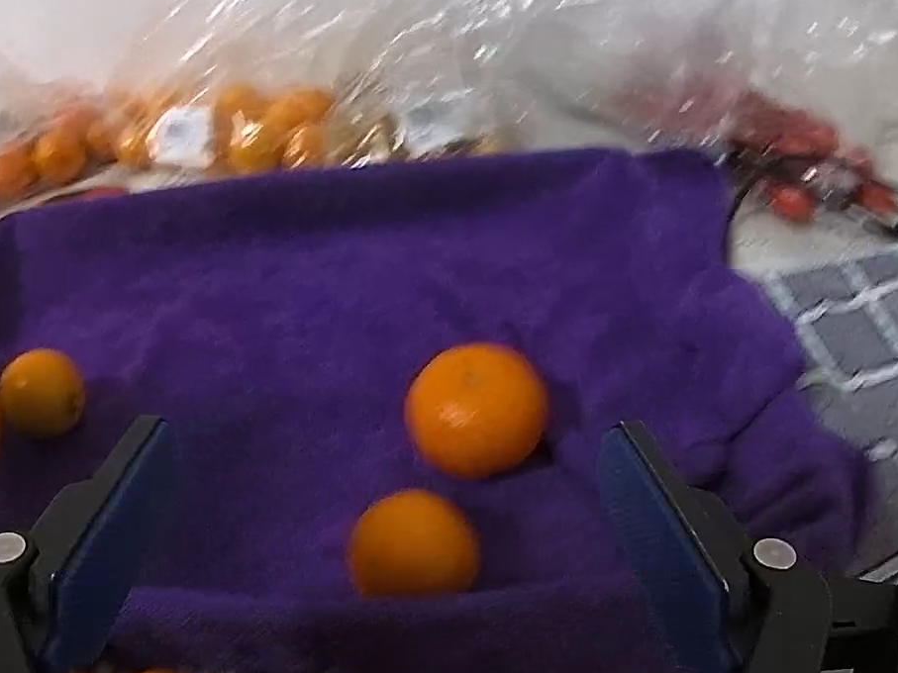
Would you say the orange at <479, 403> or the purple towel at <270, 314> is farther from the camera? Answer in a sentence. Of the orange at <479, 403> and the purple towel at <270, 314>, the one farther from the camera is the purple towel.
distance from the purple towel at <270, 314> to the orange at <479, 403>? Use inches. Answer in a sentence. Going straight from the purple towel at <270, 314> to the orange at <479, 403> covers 4.5 inches.
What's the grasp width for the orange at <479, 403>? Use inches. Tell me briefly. Measured across, the orange at <479, 403> comes to 1.6 inches.
